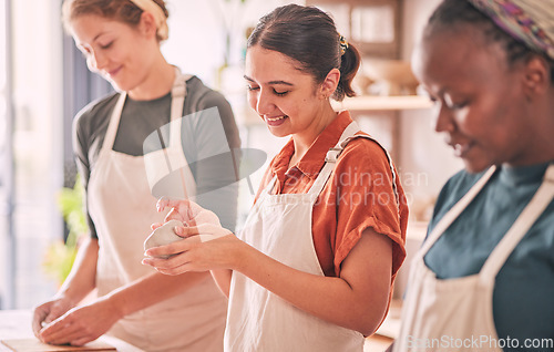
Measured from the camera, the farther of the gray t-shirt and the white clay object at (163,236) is the gray t-shirt.
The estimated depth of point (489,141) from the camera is 1.34 metres.
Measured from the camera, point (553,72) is 1.32 metres away.
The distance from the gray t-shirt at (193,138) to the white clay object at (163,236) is 0.36 metres.
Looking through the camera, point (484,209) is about 1.45 metres away.
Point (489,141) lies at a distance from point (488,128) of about 0.02 metres.
